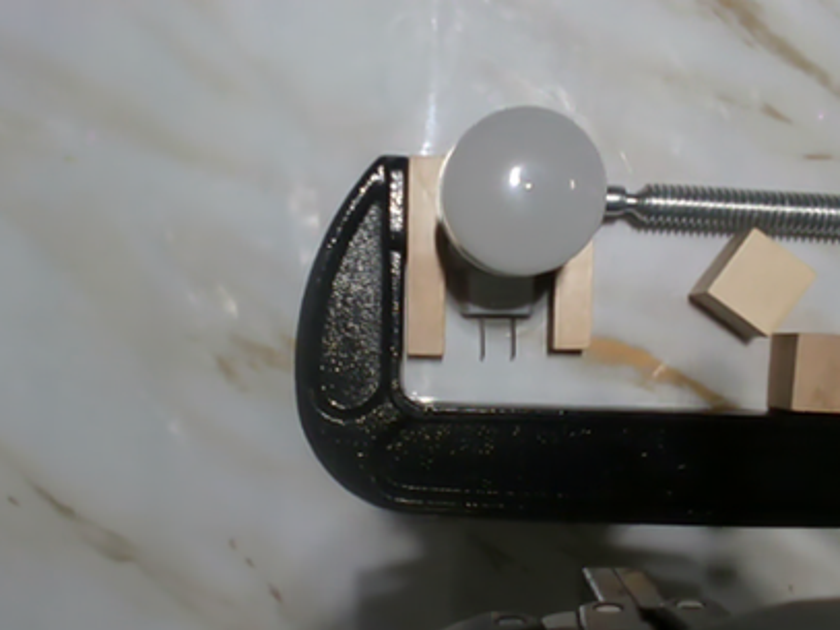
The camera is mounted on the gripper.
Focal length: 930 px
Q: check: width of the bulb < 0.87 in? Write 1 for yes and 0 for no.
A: 0
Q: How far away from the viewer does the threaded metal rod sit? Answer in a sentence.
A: The camera sees the threaded metal rod at a depth of 14.2 in.
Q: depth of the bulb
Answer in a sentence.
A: The camera sees the bulb at a depth of 10.6 in.
